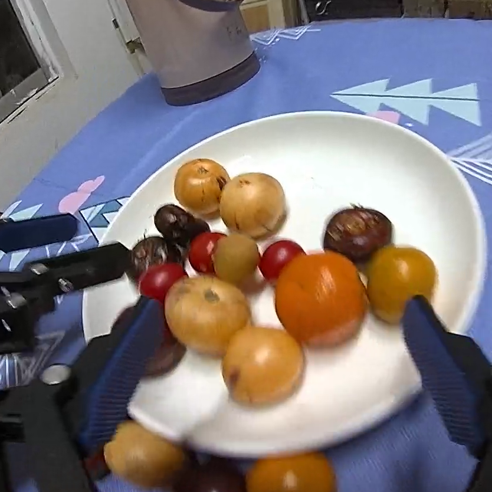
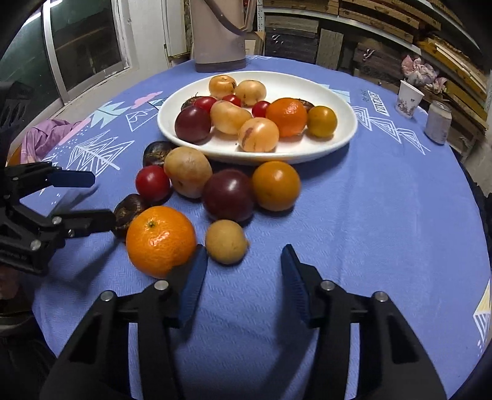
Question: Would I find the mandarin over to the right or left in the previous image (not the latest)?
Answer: right

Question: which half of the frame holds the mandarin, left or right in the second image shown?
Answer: left

